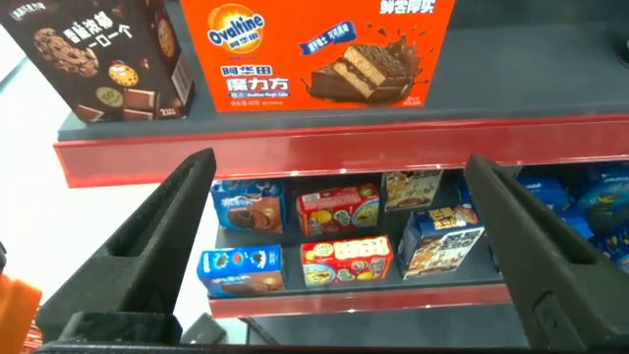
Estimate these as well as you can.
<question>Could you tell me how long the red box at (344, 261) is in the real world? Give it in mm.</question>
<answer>152mm</answer>
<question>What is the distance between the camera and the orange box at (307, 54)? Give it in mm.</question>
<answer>226mm</answer>
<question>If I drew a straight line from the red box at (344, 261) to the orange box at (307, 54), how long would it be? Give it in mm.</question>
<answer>386mm</answer>
